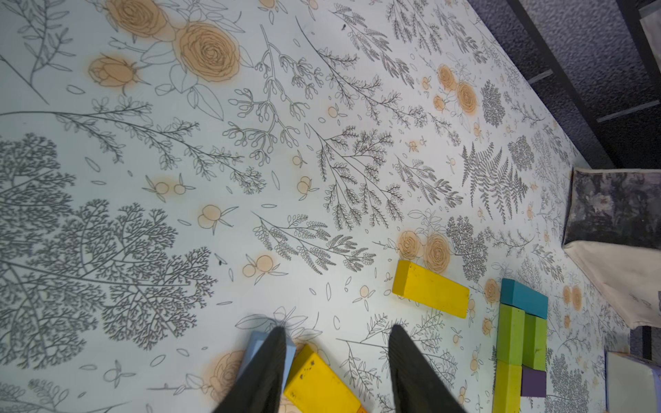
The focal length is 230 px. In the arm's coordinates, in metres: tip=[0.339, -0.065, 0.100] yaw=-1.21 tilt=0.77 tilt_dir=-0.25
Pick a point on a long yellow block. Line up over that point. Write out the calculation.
Long yellow block: at (418, 284)
Spot straight below the gripper: (276, 295)
Error right in the picture: about 0.125 m
Error up in the picture: about -0.001 m
Picture right, in the arm's axes = (cos(yaw), sin(yaw)) = (cos(-1.21), sin(-1.21)) = (0.353, -0.936)
Picture up, in the arm's axes = (-sin(yaw), cos(yaw)) = (0.936, 0.353)
Move = error right * picture right + error up * picture up = 0.125 * (0.353, -0.936) + (-0.001) * (0.936, 0.353) = (0.043, -0.117) m
New position = tip + move = (0.339, -0.065) + (0.043, -0.117) = (0.382, -0.182) m
Distance to move = sqrt(0.043^2 + (-0.117)^2) = 0.125 m
Already lined up (within 0.02 m)? 0.125 >= 0.02, so no
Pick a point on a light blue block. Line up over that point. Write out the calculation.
Light blue block: at (520, 296)
Spot straight below the gripper: (276, 295)
Error right in the picture: about 0.301 m
Error up in the picture: about -0.028 m
Picture right, in the arm's axes = (cos(yaw), sin(yaw)) = (cos(-1.21), sin(-1.21)) = (0.353, -0.936)
Picture up, in the arm's axes = (-sin(yaw), cos(yaw)) = (0.936, 0.353)
Move = error right * picture right + error up * picture up = 0.301 * (0.353, -0.936) + (-0.028) * (0.936, 0.353) = (0.080, -0.292) m
New position = tip + move = (0.339, -0.065) + (0.080, -0.292) = (0.419, -0.357) m
Distance to move = sqrt(0.080^2 + (-0.292)^2) = 0.303 m
Already lined up (within 0.02 m)? 0.303 >= 0.02, so no
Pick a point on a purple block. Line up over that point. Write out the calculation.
Purple block: at (533, 377)
Spot straight below the gripper: (276, 295)
Error right in the picture: about 0.320 m
Error up in the picture: about -0.122 m
Picture right, in the arm's axes = (cos(yaw), sin(yaw)) = (cos(-1.21), sin(-1.21)) = (0.353, -0.936)
Picture up, in the arm's axes = (-sin(yaw), cos(yaw)) = (0.936, 0.353)
Move = error right * picture right + error up * picture up = 0.320 * (0.353, -0.936) + (-0.122) * (0.936, 0.353) = (-0.001, -0.343) m
New position = tip + move = (0.339, -0.065) + (-0.001, -0.343) = (0.338, -0.408) m
Distance to move = sqrt((-0.001)^2 + (-0.343)^2) = 0.343 m
Already lined up (within 0.02 m)? 0.343 >= 0.02, so no
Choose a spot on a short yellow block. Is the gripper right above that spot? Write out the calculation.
Short yellow block: at (508, 373)
Spot straight below the gripper: (276, 295)
Error right in the picture: about 0.266 m
Error up in the picture: about -0.106 m
Picture right, in the arm's axes = (cos(yaw), sin(yaw)) = (cos(-1.21), sin(-1.21)) = (0.353, -0.936)
Picture up, in the arm's axes = (-sin(yaw), cos(yaw)) = (0.936, 0.353)
Move = error right * picture right + error up * picture up = 0.266 * (0.353, -0.936) + (-0.106) * (0.936, 0.353) = (-0.005, -0.286) m
New position = tip + move = (0.339, -0.065) + (-0.005, -0.286) = (0.334, -0.351) m
Distance to move = sqrt((-0.005)^2 + (-0.286)^2) = 0.286 m
Lined up (within 0.02 m)? 0.286 >= 0.02, so no
